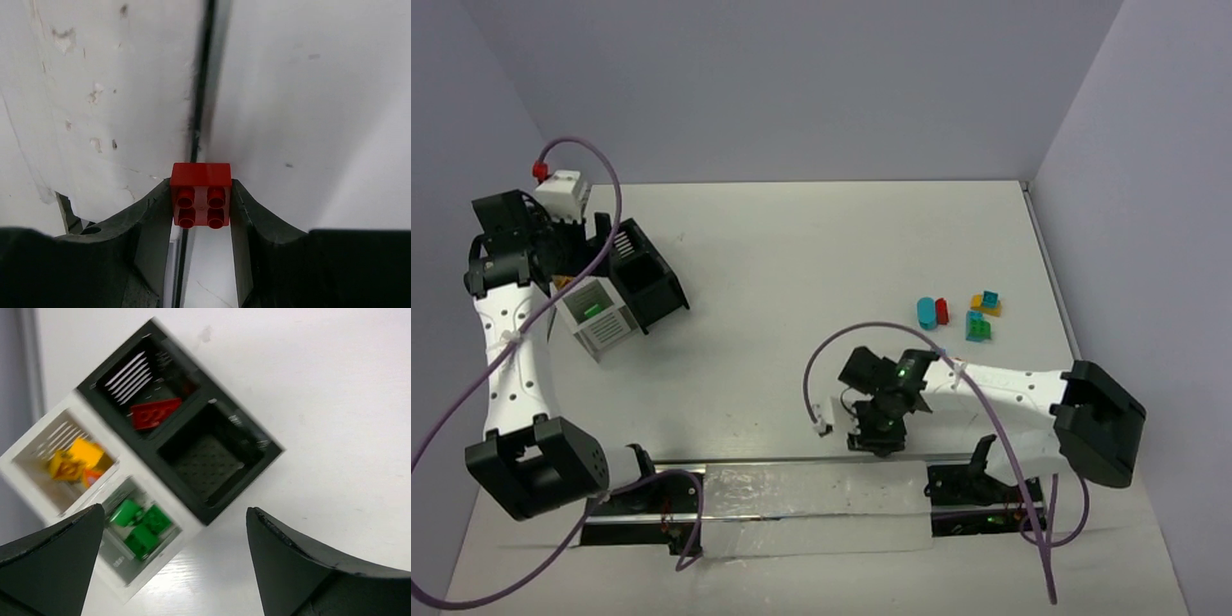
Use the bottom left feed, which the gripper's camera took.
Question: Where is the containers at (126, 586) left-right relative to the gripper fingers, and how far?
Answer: 5.0 centimetres to the left, more or less.

